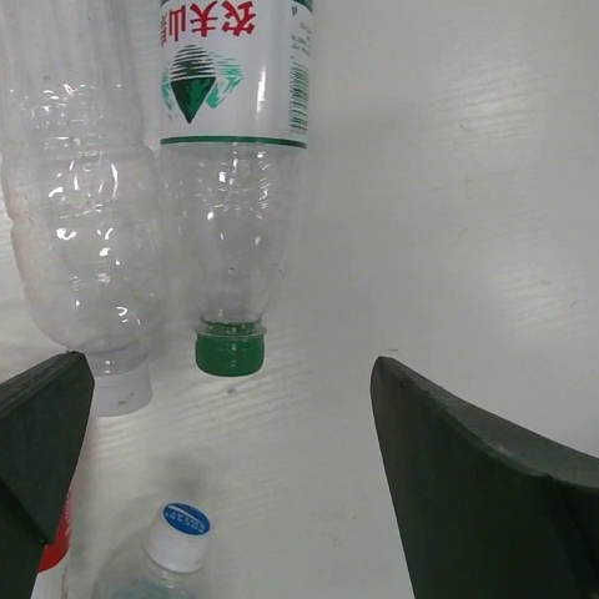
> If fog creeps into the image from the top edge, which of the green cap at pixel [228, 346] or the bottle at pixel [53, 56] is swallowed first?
The bottle.
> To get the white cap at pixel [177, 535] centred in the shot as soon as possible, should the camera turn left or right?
Left.
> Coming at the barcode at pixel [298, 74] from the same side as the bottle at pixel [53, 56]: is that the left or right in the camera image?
Left.
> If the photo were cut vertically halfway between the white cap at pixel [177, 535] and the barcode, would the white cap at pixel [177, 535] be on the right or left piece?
Left.
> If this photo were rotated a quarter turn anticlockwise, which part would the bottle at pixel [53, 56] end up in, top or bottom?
Bottom.
